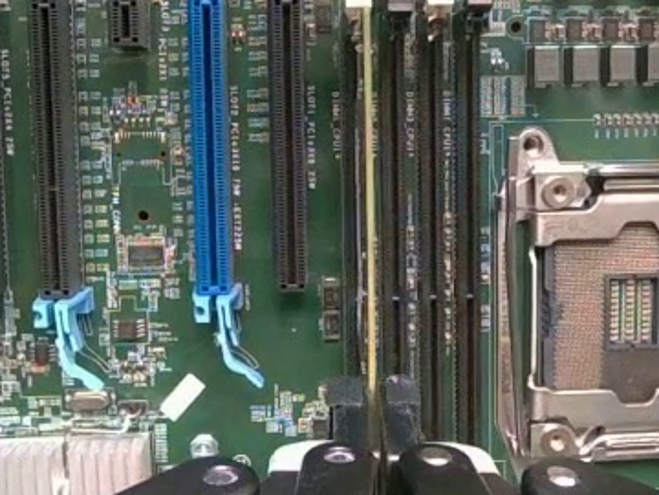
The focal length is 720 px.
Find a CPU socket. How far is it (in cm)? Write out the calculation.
Pixel: (628, 263)
Edge pixels: (629, 164), (632, 460)
Size in pixels = √((632 − 629)² + (460 − 164)²) = 296 px
True size ≈ 8.3 cm
Distance = focal length × true size ÷ size in pixels = 720 × 8.3 ÷ 296 = 20.2 cm
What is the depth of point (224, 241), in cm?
18.9
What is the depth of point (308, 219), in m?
0.20
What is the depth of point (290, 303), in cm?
19.9
